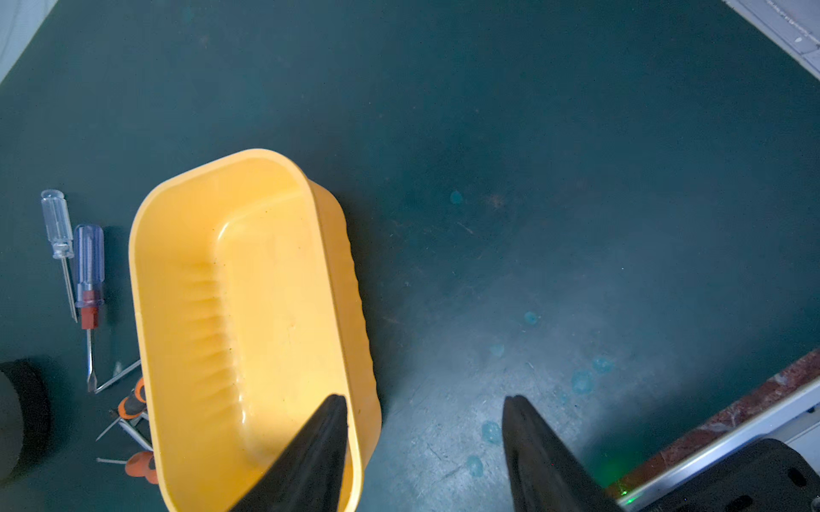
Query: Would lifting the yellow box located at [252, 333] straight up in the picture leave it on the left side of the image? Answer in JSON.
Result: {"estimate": "yes"}
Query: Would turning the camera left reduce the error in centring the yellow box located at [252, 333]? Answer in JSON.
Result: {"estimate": "yes"}
